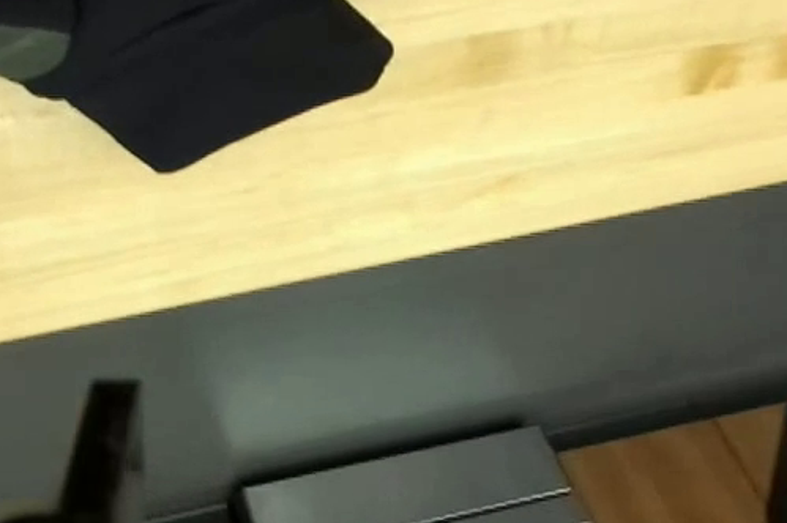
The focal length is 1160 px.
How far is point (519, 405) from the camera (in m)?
2.841
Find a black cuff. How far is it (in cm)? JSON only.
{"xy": [284, 52], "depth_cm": 33.5}
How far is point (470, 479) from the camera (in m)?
2.830
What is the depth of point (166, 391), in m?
2.374
